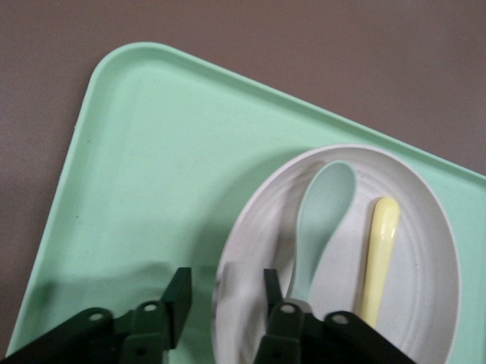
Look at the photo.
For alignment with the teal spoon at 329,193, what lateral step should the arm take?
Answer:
right by 6.4 centimeters
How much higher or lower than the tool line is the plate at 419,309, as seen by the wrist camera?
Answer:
down by 3.6 centimeters
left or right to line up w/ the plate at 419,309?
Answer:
right
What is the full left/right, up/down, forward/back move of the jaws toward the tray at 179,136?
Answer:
left by 2.9 centimeters, up by 9.0 centimeters and forward by 1.9 centimeters
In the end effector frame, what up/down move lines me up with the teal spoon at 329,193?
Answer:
up by 5.5 centimeters
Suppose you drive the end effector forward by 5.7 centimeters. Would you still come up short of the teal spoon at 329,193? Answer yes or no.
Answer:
no
